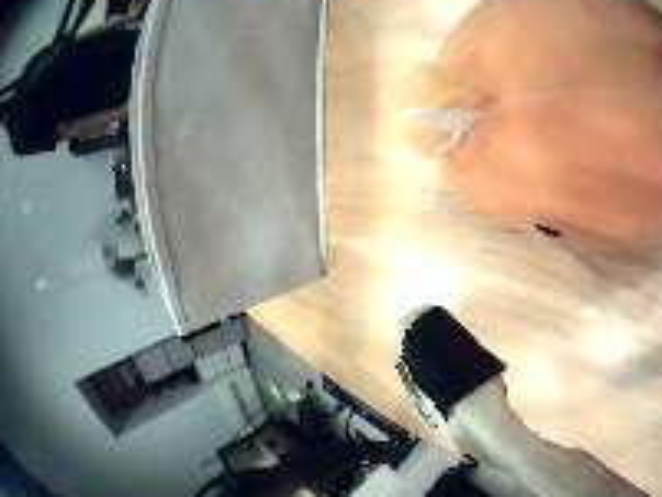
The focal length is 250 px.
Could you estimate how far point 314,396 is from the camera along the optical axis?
2229mm

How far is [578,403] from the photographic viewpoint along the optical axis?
10.1cm

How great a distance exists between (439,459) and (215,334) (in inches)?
122.97

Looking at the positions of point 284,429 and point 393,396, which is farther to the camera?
point 284,429

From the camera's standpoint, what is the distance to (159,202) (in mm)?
158

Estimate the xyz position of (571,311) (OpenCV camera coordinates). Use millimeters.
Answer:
(150, 34, 108)

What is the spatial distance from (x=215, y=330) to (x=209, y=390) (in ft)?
3.329

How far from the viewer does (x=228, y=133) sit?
0.594 feet

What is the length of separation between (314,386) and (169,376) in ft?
6.819

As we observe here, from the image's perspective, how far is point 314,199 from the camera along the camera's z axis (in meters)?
0.252

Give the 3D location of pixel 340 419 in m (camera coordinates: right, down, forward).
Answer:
(0.050, 1.563, 1.956)

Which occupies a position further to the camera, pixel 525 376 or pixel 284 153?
pixel 284 153

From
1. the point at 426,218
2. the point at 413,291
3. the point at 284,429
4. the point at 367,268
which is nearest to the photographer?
the point at 426,218

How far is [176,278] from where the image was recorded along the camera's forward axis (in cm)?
17.5

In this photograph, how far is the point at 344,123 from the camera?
8.59 inches

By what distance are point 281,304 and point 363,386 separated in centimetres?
18.5

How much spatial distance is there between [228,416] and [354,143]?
4338 mm

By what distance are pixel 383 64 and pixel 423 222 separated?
13.2cm

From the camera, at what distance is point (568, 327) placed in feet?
0.361

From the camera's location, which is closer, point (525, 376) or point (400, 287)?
point (525, 376)

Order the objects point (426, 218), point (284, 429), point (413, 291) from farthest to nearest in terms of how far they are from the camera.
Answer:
point (284, 429) → point (413, 291) → point (426, 218)

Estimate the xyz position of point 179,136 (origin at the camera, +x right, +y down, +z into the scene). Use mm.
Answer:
(-107, -81, 157)

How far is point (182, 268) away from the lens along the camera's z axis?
17.8cm
